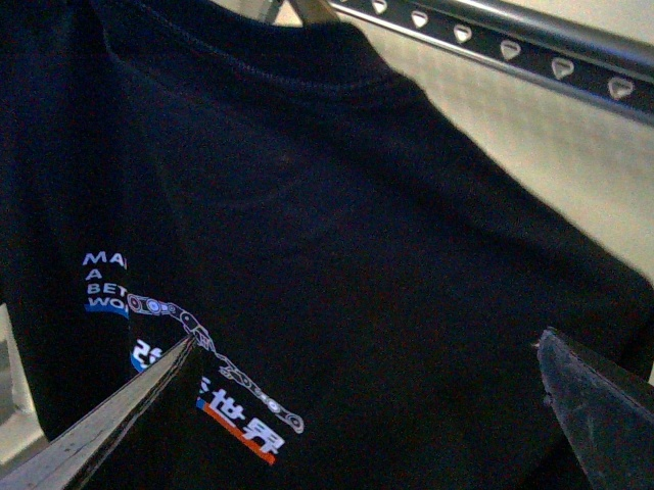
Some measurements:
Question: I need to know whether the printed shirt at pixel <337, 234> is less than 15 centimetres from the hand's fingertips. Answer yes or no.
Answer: yes

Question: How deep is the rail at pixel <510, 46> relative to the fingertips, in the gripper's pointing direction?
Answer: 0.353 metres

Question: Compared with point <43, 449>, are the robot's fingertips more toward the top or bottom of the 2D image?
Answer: top

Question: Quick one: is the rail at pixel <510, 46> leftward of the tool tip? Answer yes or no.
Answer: no

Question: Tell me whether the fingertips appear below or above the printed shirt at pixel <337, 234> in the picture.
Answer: below

